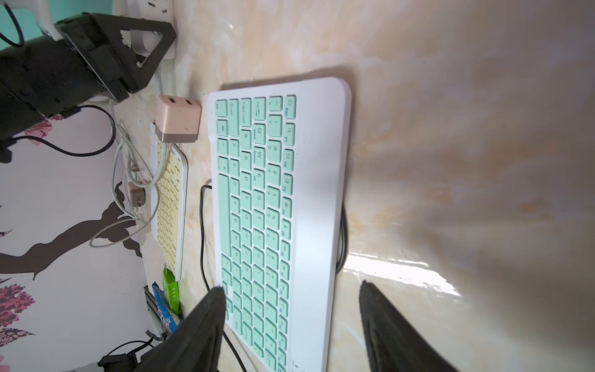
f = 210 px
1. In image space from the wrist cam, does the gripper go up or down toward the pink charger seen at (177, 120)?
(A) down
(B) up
B
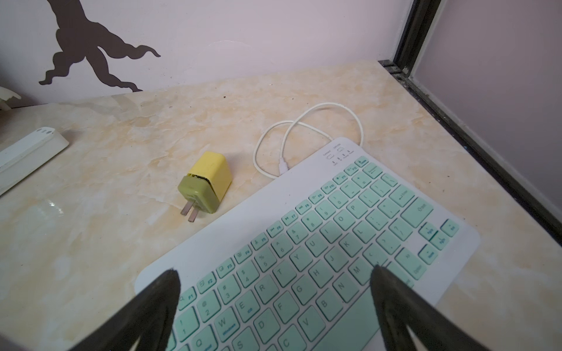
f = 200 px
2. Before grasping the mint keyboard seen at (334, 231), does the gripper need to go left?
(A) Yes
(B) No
B
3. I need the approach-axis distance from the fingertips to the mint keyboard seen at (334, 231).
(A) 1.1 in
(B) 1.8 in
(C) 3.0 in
C
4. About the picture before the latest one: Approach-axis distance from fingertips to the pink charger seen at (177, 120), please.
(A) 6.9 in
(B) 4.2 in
A
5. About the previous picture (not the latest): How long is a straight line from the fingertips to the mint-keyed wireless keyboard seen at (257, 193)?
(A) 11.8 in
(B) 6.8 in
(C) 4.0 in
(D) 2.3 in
C
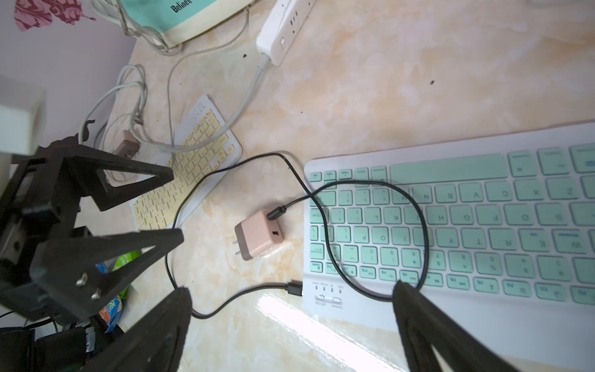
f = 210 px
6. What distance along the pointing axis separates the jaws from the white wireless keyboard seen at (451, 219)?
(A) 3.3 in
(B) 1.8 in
A
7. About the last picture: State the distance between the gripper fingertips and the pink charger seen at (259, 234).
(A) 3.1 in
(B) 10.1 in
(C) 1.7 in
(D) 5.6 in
D
